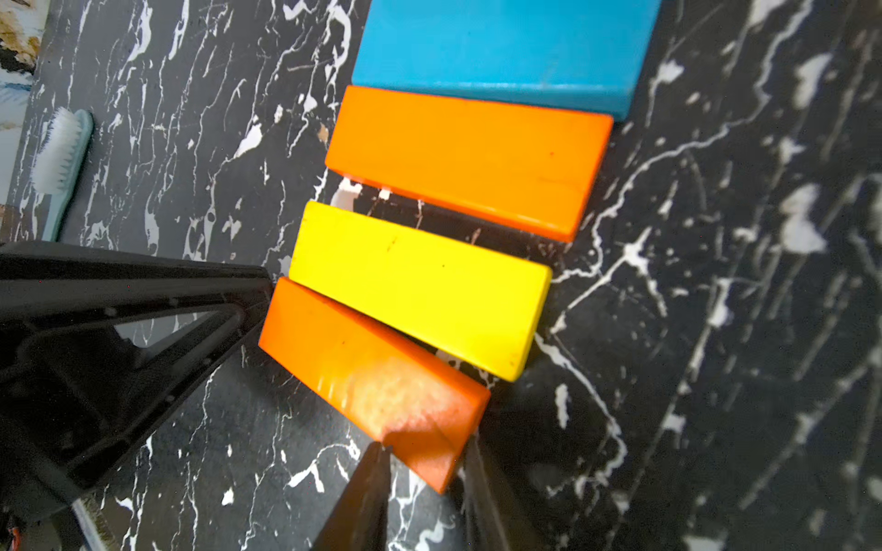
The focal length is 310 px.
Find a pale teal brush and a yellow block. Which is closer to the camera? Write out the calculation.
Pale teal brush: pixel (62, 146), depth ≈ 24.0 cm
Yellow block: pixel (455, 293), depth ≈ 8.5 cm
Comparison: 8.5 < 24.0
Closer to the camera: yellow block
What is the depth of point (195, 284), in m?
0.104
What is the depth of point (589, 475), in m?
0.083
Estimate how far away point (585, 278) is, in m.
0.087
